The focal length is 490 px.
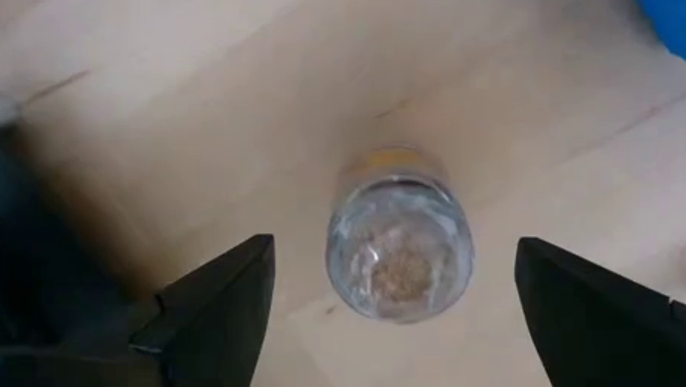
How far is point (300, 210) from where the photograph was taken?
0.592 ft

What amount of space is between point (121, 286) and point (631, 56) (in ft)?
0.631

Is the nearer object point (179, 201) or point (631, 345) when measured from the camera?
point (631, 345)

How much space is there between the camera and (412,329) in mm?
194

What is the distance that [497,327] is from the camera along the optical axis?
0.191 metres

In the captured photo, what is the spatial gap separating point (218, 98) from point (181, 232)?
54mm

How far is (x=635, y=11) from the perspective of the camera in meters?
0.152

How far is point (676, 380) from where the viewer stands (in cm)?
6.1

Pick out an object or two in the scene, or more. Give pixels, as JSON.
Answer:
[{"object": "small clear jar", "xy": [400, 250]}]

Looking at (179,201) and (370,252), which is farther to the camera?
(179,201)

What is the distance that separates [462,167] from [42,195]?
0.470 ft

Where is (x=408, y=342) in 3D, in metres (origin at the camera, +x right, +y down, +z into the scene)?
(0.026, 0.059, 0.196)

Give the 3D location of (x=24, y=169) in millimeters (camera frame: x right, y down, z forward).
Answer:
(-104, -8, 160)

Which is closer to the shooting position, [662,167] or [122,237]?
[662,167]

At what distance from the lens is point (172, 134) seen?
174 millimetres

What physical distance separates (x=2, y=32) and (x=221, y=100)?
0.079 m

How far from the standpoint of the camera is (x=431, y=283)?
123mm

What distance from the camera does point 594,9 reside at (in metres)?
0.152
